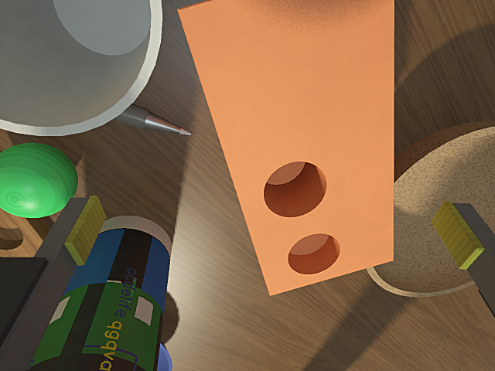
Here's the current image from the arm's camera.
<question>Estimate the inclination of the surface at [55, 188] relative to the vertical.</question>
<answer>40°</answer>
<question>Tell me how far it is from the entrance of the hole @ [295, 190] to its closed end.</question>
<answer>31 millimetres</answer>
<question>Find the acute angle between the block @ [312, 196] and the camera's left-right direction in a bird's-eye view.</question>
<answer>76°</answer>
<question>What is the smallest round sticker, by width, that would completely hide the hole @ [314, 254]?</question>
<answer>27 millimetres</answer>
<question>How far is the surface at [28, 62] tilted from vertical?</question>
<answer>7°</answer>
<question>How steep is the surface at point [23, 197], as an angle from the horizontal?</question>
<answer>10°</answer>
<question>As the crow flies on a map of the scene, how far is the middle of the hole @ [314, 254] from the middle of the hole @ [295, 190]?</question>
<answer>41 millimetres</answer>
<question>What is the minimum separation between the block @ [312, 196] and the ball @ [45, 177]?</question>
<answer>90 millimetres</answer>
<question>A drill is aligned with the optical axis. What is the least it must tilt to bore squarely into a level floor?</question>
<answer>31°</answer>
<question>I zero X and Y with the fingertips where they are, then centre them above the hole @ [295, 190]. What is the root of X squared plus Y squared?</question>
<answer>21 millimetres</answer>
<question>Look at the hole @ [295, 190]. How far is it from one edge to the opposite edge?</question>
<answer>28 millimetres</answer>
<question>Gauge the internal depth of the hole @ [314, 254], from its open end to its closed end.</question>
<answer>15 millimetres</answer>
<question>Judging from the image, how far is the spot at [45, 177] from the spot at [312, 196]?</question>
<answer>138 millimetres</answer>
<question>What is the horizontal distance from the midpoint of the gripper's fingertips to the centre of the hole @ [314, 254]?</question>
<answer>60 millimetres</answer>
